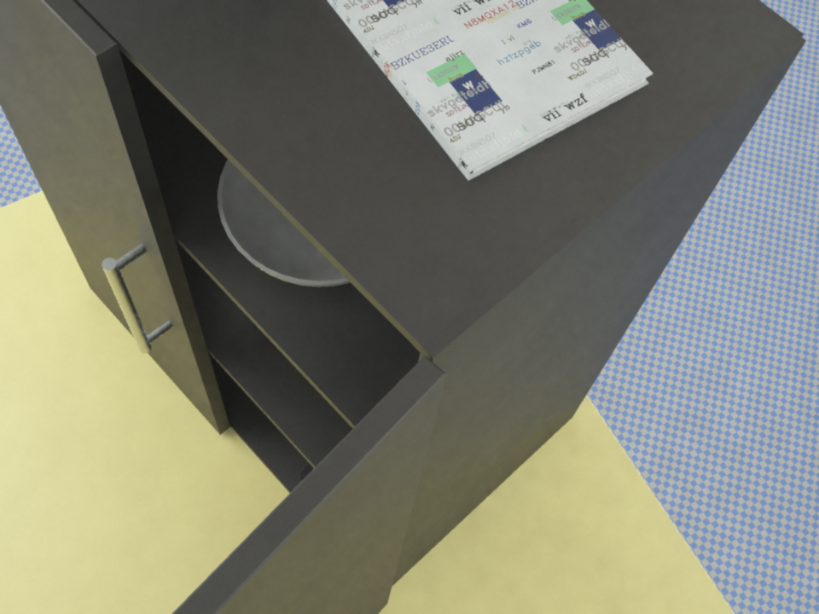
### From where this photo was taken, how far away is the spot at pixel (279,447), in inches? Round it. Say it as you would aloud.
Forty-four inches

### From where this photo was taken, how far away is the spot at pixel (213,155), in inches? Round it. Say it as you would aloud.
Thirty-one inches

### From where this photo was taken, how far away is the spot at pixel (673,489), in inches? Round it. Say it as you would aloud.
Seventy-three inches

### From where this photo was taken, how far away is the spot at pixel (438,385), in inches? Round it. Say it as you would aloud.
Nineteen inches

